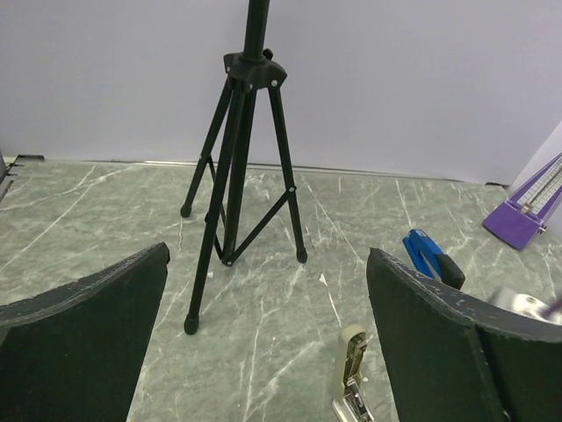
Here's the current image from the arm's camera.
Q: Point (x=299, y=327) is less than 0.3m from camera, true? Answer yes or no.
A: no
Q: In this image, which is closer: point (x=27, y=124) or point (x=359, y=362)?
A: point (x=359, y=362)
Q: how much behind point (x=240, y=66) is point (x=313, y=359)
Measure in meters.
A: 0.117
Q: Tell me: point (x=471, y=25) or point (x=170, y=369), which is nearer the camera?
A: point (x=170, y=369)
